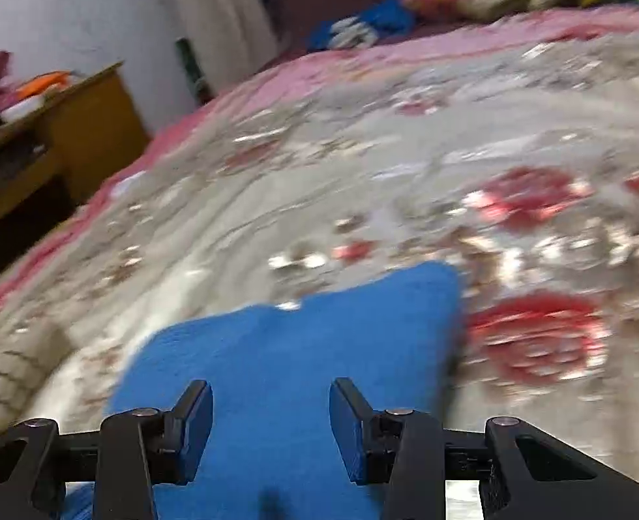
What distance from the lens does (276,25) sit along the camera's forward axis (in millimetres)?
2187

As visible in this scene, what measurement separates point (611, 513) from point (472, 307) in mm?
269

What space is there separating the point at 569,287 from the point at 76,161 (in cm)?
136.8

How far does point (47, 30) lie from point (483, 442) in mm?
2200

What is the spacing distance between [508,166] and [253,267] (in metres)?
0.27

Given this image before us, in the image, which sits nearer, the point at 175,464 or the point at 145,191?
the point at 175,464

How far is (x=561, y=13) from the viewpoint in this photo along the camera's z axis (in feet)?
2.96

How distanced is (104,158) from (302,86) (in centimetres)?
72.7

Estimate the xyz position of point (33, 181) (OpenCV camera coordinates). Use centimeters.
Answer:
(-77.7, -22.2, 116.0)

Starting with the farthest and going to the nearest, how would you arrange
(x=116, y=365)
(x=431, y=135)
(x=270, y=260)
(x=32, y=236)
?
(x=32, y=236) > (x=431, y=135) > (x=270, y=260) > (x=116, y=365)

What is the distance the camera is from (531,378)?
0.823ft

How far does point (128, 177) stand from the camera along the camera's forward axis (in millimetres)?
919

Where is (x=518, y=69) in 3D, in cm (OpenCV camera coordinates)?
(30.4, -28.5, 65.3)

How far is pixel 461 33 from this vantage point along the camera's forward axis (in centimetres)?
101.0

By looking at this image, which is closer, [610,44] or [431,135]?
[431,135]

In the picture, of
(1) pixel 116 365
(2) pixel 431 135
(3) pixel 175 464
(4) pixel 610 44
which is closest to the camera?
(3) pixel 175 464

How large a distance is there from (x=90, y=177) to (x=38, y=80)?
43.9 centimetres

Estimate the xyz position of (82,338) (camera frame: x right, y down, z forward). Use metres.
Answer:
(-0.236, 0.078, 0.443)

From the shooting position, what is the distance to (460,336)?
297mm

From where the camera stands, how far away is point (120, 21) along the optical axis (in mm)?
1980

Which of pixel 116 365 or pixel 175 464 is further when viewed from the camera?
pixel 116 365

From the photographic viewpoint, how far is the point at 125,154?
143.9cm

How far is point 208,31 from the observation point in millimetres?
2108
